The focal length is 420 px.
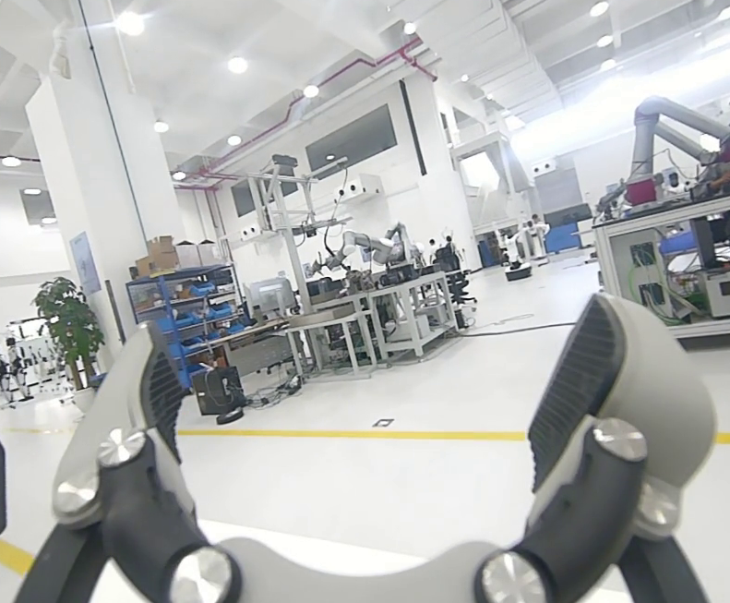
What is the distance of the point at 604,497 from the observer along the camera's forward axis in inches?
2.55

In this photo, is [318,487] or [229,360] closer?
[318,487]

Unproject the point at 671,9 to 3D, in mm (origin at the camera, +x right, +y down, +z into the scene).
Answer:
(4388, -4187, 5874)

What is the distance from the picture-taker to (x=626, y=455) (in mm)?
70

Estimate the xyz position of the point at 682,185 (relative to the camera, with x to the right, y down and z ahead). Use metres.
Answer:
(2.473, -0.909, 3.212)

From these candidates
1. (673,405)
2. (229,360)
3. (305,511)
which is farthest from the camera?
(229,360)

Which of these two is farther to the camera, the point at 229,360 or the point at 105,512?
the point at 229,360

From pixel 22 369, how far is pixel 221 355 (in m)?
3.92

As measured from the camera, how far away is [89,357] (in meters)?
5.16

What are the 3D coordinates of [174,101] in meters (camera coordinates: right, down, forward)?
(-3.024, -3.184, 6.423)

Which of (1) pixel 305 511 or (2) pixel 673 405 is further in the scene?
(1) pixel 305 511

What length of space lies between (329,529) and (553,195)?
6.65m

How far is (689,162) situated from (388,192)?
4669 millimetres

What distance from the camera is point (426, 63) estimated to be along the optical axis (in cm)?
677.3

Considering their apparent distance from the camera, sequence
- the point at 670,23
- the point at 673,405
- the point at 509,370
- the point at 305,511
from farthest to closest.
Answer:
the point at 670,23, the point at 509,370, the point at 305,511, the point at 673,405

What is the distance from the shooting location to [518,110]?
7.00 metres

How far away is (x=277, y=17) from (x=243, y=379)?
16.315 feet

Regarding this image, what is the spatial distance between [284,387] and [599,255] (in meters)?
3.07

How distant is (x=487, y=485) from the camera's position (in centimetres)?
183.5

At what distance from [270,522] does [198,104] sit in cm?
675.0

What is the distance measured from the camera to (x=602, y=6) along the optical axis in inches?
231.78

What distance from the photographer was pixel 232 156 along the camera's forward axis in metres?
7.51

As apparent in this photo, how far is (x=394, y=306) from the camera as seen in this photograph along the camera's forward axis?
4.57 meters
